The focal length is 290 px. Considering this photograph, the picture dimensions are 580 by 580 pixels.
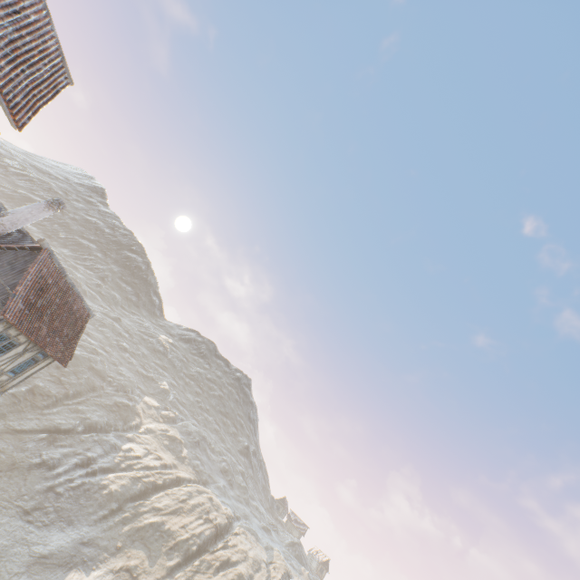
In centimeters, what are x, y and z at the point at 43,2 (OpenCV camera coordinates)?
(-840, -978, 986)

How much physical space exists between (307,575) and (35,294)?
6637cm

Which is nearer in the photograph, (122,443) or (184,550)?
(184,550)

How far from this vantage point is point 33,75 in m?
9.90

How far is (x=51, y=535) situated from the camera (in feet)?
82.8

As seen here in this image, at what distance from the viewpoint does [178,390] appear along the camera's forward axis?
7800 centimetres

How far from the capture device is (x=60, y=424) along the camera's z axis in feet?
114

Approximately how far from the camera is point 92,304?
243ft

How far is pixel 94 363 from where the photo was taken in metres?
50.3

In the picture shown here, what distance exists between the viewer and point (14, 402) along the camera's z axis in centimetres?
3203

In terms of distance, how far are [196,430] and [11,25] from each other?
69.1m

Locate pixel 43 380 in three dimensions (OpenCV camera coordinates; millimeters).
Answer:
(-32333, 11806, 37969)

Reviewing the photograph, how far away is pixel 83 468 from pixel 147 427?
18043 mm

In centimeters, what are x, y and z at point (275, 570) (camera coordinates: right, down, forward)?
(-205, 4092, 4231)

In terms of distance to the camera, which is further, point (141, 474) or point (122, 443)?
point (122, 443)

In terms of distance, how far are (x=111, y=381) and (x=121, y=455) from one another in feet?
55.5

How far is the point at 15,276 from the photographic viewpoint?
13.6 metres

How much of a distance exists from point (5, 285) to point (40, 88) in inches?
337

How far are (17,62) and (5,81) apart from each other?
921mm

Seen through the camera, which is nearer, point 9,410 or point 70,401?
point 9,410

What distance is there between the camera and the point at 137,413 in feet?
166

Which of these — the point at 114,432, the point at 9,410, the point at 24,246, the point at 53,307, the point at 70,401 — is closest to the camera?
the point at 24,246

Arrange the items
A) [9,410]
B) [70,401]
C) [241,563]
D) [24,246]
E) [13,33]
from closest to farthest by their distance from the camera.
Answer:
[13,33] < [24,246] < [9,410] < [241,563] < [70,401]
